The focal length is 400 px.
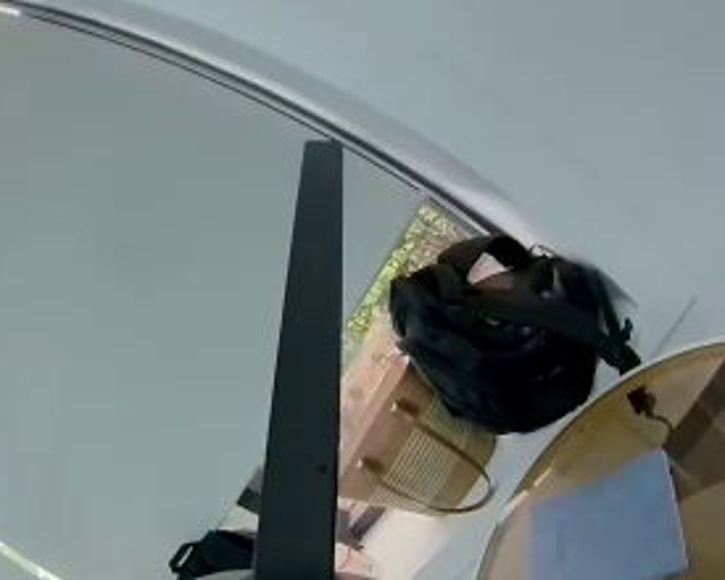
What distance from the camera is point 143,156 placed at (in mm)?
843

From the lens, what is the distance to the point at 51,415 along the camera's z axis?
90.5 cm

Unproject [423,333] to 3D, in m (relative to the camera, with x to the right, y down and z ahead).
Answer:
(0.099, 0.069, 0.649)

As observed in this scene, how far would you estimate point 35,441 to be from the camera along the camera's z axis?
2.993ft

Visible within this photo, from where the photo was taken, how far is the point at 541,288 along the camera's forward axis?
0.730 metres

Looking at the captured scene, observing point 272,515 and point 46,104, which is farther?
point 46,104

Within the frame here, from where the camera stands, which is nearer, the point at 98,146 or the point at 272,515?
the point at 272,515

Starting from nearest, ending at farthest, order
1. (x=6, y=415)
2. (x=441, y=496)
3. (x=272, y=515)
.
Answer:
1. (x=272, y=515)
2. (x=441, y=496)
3. (x=6, y=415)

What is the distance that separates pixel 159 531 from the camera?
3.183ft

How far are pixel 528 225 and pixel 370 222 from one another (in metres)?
0.325

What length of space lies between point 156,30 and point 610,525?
3.835 ft

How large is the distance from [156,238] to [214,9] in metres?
0.507

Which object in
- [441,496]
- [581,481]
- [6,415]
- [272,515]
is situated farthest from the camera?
[6,415]

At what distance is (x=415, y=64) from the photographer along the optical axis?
0.635 m

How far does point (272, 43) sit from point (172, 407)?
849 millimetres

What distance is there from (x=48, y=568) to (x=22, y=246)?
1224mm

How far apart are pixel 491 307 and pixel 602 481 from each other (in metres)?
0.296

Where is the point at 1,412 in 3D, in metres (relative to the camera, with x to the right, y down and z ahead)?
(-1.121, 0.339, 0.892)

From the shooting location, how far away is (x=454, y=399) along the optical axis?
636mm

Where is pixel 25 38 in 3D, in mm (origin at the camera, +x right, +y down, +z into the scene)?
(-833, -723, 774)

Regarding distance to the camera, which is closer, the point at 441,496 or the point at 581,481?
the point at 581,481

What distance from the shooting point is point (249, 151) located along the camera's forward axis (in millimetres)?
859

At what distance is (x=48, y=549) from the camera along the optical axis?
0.965m
